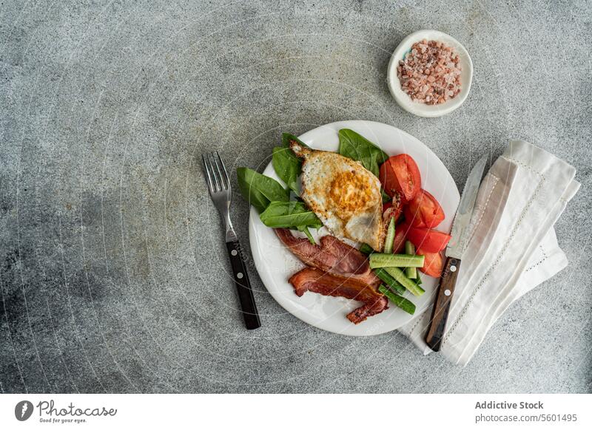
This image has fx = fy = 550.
the breakfast plate of food at pixel (350, 224)–the white plate at pixel (288, 264) distance ... 3.2 in
the fork at pixel (231, 238)–the knife at pixel (453, 256) distance ... 9.6 in
the fried egg at pixel (342, 195)–the white linen napkin at pixel (504, 247) distance ... 7.7 in
the surface at (508, 70)–the surface at (153, 295) distance ... 19.3 in
the surface at (471, 146)–the surface at (40, 172) distance ... 19.5 in
depth reading for the fried egg ... 22.7 in
